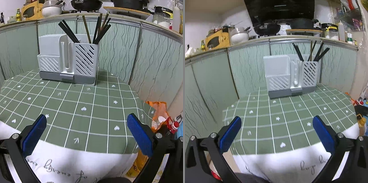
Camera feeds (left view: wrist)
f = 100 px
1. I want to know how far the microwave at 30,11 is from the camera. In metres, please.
It's about 0.752 metres away.
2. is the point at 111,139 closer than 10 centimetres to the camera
No.
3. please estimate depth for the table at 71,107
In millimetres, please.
That's 289 millimetres.
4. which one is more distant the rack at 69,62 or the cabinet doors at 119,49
That would be the cabinet doors.
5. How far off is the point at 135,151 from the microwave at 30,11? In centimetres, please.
It's about 154.3 centimetres.
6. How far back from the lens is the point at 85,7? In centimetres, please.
Roughly 68.5 centimetres from the viewpoint.
